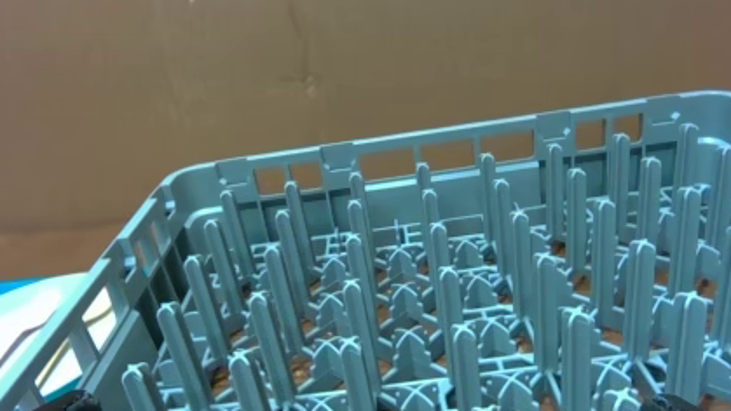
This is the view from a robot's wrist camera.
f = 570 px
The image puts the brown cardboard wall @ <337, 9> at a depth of 56.6 centimeters.
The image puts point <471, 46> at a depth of 56.4 centimeters.
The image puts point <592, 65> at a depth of 55.8 centimeters.
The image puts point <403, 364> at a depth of 35.5 centimeters.
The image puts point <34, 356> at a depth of 27.7 centimeters.
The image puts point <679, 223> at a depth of 35.2 centimeters.
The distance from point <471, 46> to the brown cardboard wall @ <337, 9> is 13.8 centimeters.
